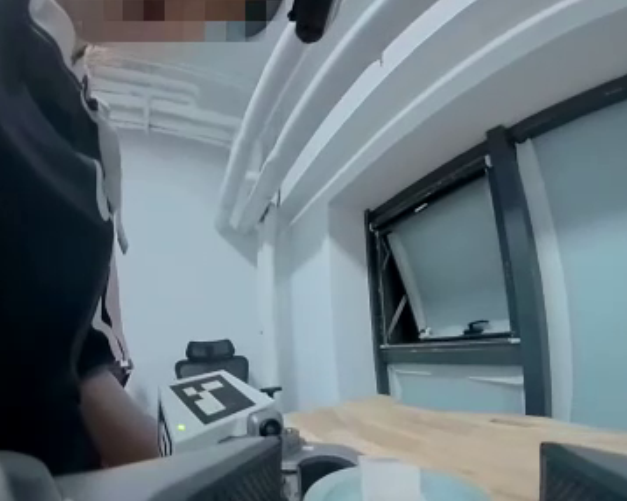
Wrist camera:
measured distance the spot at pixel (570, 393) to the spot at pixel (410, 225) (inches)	47.1
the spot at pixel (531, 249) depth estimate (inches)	28.3
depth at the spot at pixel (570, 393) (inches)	20.3
